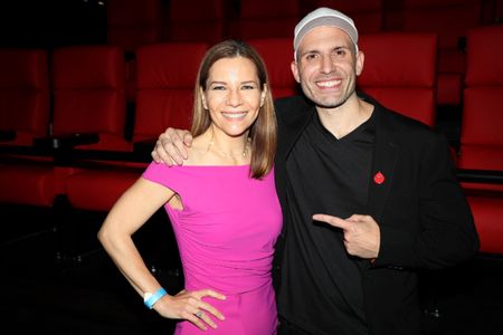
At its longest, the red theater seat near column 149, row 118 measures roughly 100 centimeters.
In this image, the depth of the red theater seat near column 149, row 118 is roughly 341 centimeters.
